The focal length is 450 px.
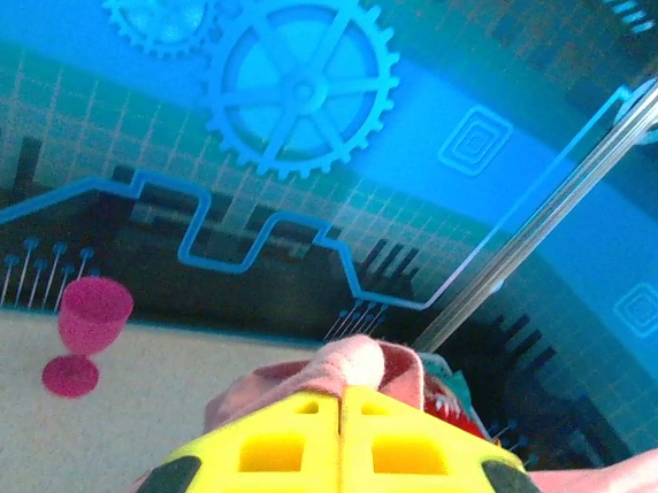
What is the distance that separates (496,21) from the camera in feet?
2.079

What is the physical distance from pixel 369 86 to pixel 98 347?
0.520 metres

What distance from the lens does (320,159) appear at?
706 millimetres

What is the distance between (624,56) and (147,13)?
2.432 ft

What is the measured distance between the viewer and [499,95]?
721mm

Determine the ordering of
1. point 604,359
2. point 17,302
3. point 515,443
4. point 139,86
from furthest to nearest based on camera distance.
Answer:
point 515,443 → point 604,359 → point 17,302 → point 139,86

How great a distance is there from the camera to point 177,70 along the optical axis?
0.556 m

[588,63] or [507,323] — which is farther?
[507,323]

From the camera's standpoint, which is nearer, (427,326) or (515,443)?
(515,443)

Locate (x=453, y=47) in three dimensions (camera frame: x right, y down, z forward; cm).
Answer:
(18.1, -28.9, 64.4)

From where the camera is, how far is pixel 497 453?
0.064 m

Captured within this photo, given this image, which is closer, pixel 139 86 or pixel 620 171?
pixel 139 86

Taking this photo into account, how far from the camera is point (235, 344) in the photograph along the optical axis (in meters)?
0.872

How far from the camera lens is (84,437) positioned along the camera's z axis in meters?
0.606

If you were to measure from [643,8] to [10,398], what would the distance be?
1.086 metres

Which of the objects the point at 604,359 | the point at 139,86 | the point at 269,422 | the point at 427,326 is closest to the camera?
the point at 269,422

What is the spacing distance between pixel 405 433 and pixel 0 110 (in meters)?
0.635

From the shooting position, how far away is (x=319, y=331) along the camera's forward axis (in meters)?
0.997

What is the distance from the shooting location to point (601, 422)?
30.60 inches

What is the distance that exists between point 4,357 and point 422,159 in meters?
0.704

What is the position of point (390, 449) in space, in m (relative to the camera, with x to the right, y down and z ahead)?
(0.010, 0.032, 0.071)

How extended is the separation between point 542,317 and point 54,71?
92.0cm

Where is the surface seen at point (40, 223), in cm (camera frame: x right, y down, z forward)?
(-40.8, -3.3, 63.3)
